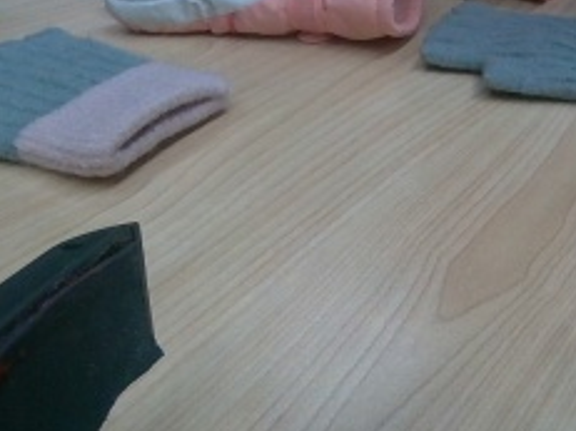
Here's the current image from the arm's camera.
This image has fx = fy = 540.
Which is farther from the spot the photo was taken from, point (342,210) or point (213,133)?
Point (213,133) is further.
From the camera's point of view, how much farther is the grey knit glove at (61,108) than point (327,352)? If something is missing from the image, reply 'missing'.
Just about 103 millimeters.
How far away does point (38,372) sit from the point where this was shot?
68 millimeters from the camera.
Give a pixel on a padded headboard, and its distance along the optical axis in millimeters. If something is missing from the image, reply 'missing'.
missing
